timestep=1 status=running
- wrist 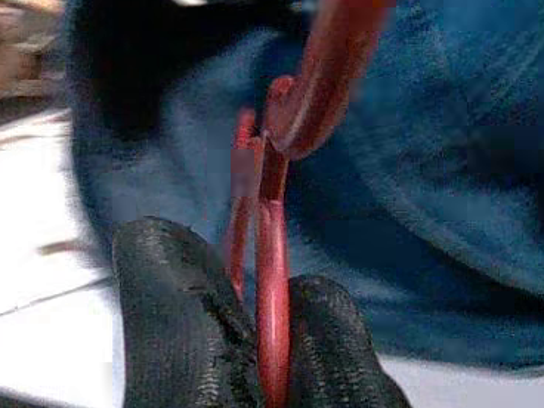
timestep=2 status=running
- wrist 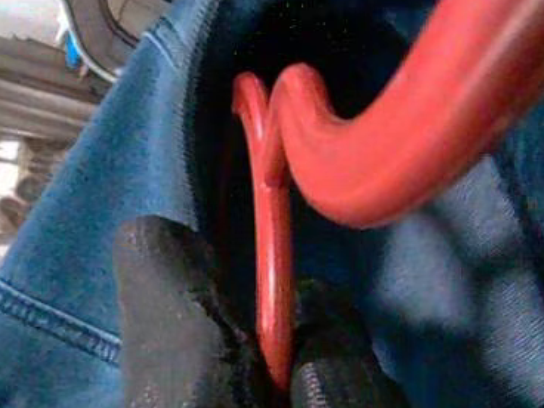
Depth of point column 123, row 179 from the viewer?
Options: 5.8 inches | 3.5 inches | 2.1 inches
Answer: 5.8 inches
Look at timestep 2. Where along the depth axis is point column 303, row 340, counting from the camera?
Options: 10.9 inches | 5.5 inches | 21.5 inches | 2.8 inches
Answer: 2.8 inches
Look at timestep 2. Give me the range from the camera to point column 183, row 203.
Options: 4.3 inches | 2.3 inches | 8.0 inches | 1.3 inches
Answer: 4.3 inches
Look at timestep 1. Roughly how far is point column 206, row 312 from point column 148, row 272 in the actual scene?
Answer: 0.4 inches
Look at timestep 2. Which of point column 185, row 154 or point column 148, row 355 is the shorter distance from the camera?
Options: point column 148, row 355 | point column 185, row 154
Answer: point column 148, row 355
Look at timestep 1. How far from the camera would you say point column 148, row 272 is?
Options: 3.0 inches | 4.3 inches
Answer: 3.0 inches
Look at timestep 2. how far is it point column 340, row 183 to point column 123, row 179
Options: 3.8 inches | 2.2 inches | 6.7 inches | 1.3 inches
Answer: 3.8 inches
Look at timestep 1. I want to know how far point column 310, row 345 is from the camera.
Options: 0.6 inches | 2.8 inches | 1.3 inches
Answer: 2.8 inches
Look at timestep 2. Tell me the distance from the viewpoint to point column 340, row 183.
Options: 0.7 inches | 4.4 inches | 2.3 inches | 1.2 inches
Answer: 2.3 inches
